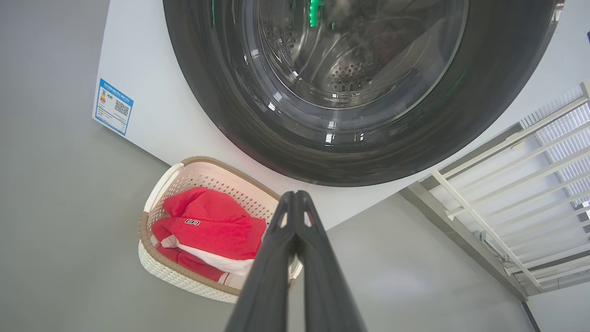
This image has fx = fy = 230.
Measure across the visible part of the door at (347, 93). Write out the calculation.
Real size ≈ 43.6 cm
Edges: (193, 93), (518, 93)
Size in the image = 518 − 193 = 325 px
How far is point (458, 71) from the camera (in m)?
0.295
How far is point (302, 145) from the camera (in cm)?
39.1
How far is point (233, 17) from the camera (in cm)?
30.1
